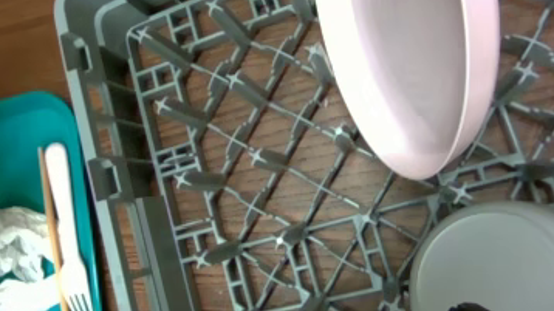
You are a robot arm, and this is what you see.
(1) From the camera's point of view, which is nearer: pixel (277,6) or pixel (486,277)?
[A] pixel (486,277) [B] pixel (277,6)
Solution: A
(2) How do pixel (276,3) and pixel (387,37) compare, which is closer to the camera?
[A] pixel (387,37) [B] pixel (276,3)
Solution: A
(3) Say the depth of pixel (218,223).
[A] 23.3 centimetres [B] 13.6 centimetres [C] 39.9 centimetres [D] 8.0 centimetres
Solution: C
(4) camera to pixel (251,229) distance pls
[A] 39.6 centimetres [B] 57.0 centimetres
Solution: A
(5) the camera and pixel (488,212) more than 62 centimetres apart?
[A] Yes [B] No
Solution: B
